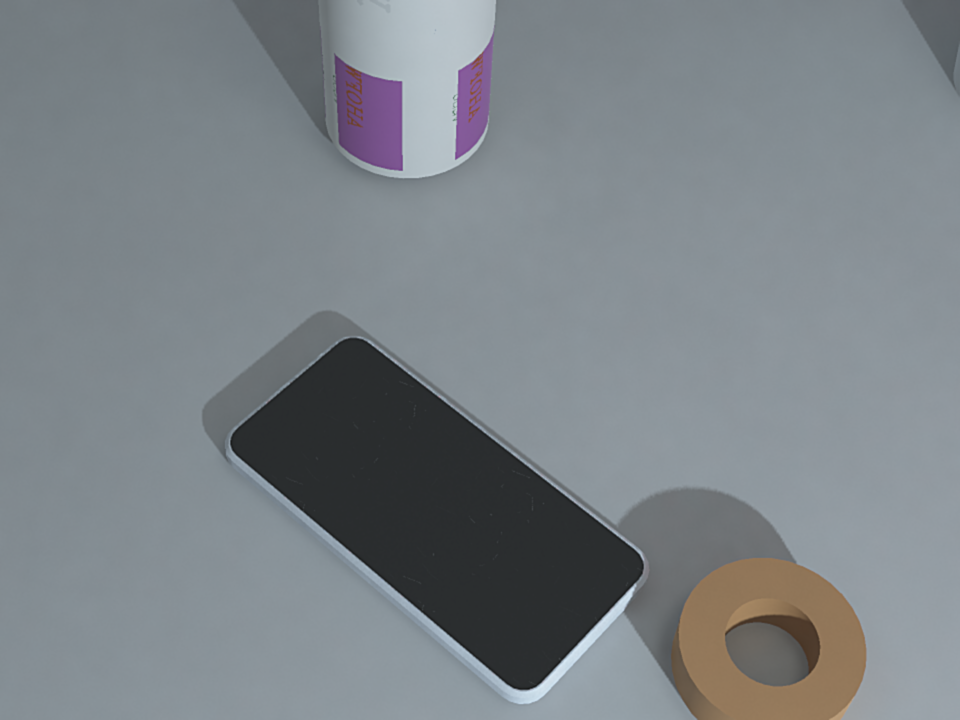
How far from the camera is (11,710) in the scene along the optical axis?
534 mm

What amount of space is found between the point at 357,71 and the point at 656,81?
15.4 cm

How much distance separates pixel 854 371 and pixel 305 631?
23.5 cm

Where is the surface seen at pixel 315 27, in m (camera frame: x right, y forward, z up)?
(-0.074, 0.721, 0.149)

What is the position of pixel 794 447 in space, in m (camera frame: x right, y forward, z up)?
(0.118, 0.604, -0.033)

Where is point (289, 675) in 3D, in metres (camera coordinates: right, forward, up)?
(-0.065, 0.544, -0.107)

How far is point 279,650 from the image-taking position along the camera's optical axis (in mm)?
549

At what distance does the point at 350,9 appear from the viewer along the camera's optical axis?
1.957 feet

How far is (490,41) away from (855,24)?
7.77 inches

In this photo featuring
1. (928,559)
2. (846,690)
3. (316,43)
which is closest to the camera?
(846,690)

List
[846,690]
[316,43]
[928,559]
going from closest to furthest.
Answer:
1. [846,690]
2. [928,559]
3. [316,43]

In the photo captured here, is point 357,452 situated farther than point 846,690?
Yes

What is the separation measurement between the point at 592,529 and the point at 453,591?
0.181 feet

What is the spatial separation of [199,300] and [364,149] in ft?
0.30

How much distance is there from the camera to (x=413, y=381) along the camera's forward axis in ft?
1.98

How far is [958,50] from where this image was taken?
27.81 inches

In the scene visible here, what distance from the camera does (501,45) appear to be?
719mm

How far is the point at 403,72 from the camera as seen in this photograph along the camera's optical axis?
0.61 metres

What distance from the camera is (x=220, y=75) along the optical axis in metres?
0.70

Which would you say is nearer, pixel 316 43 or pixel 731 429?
pixel 731 429

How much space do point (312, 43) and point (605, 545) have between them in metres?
0.28

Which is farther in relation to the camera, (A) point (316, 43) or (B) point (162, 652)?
(A) point (316, 43)

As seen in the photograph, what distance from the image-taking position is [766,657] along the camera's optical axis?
555mm
